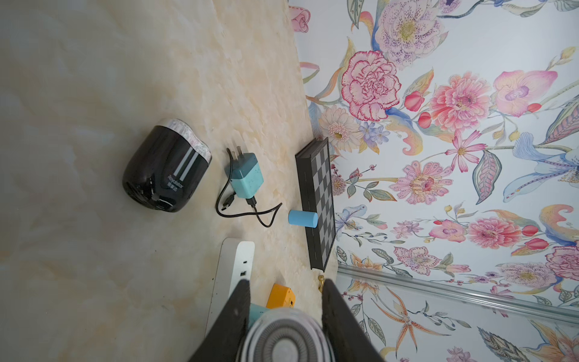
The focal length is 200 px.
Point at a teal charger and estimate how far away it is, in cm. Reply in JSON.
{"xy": [246, 176], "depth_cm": 25.6}
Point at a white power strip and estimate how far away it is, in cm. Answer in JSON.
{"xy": [236, 257], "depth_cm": 24.7}
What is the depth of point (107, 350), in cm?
15.2
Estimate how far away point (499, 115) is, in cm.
42.8
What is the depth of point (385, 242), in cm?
78.0
